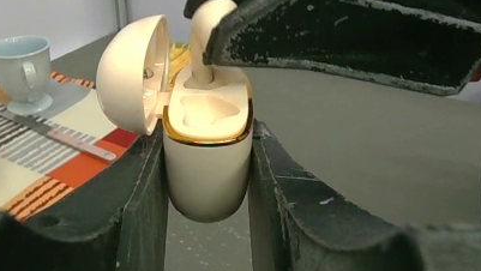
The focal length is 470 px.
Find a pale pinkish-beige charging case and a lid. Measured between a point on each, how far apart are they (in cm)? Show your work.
Pale pinkish-beige charging case: at (205, 110), depth ≈ 12.3 cm
Lid: at (133, 66), depth ≈ 11.2 cm
Difference across the image ≈ 2.1 cm
Depth difference = 12.3 - 11.2 = 1.1 cm
Total distance = sqrt(difference across the image^2 + depth difference^2) = sqrt(2.1^2 + 1.1^2) = 2.4 cm
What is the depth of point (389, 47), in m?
0.140
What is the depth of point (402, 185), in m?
0.514
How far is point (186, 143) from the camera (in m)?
0.109
